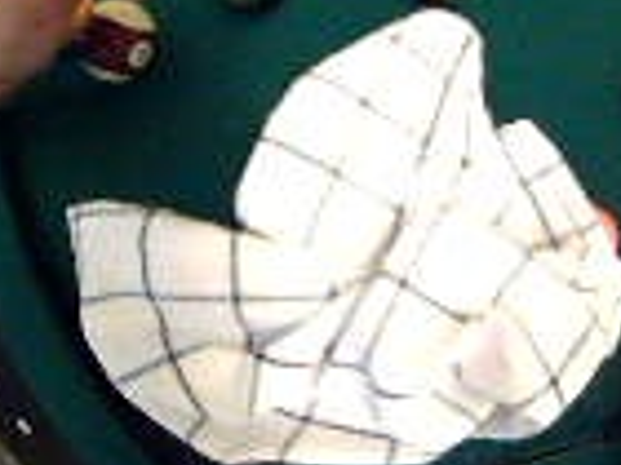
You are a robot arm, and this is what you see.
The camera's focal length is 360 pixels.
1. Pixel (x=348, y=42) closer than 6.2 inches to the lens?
no
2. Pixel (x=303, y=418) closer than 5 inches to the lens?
no
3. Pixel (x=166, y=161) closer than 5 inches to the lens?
no
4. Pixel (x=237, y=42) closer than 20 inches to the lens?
yes
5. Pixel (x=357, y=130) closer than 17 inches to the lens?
yes
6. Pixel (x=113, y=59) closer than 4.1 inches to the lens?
no
